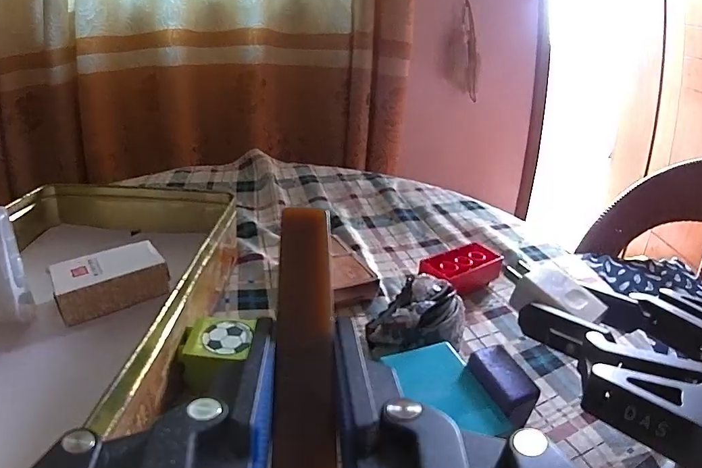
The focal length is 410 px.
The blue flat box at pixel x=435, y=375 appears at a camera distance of 17.4 centimeters.
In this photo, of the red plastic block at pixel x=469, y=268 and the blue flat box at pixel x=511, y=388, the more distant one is the red plastic block.
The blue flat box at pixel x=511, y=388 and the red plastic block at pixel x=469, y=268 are 14.1 centimeters apart.
